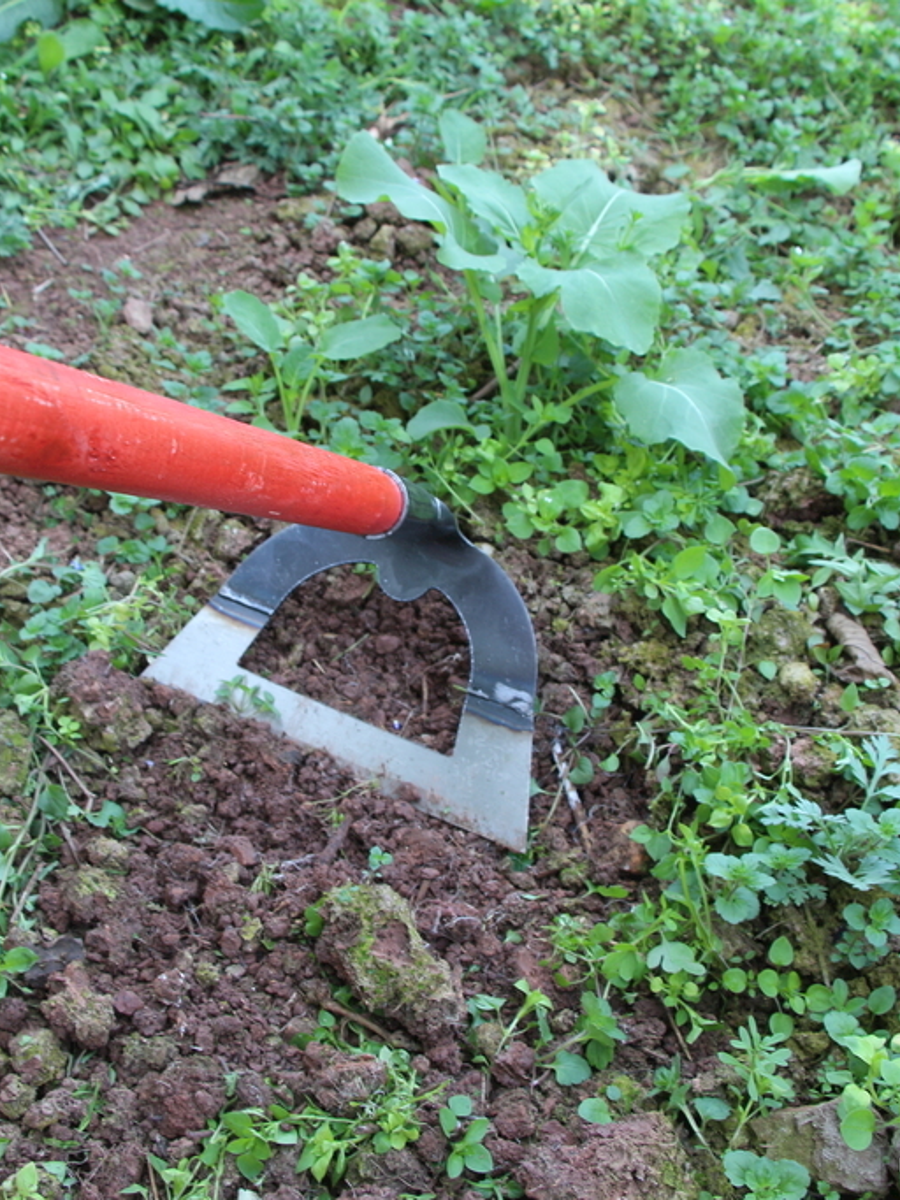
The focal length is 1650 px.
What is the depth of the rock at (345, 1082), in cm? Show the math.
Edges: (308, 1078), (387, 1078)
True size ≈ 3.1 cm
Apparent size = 387 − 308 = 79 px
Depth = focal length × true size / apparent size = 1650 × 3.1 / 79 = 64.7 cm
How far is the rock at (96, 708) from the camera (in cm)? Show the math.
Edges: (77, 658), (137, 746)
True size ≈ 4.7 cm
Apparent size = √((137 − 77)² + (746 − 658)²) = 107 px
Depth = focal length × true size / apparent size = 1650 × 4.7 / 107 = 72.5 cm
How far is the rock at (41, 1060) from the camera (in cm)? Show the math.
Edges: (10, 1056), (67, 1056)
True size ≈ 2.2 cm
Apparent size = 67 − 10 = 57 px
Depth = focal length × true size / apparent size = 1650 × 2.2 / 57 = 63.7 cm
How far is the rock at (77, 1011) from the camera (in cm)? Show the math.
Edges: (50, 979), (107, 1045)
True size ≈ 3.4 cm
Apparent size = √((107 − 50)² + (1045 − 979)²) = 87 px
Depth = focal length × true size / apparent size = 1650 × 3.4 / 87 = 64.5 cm
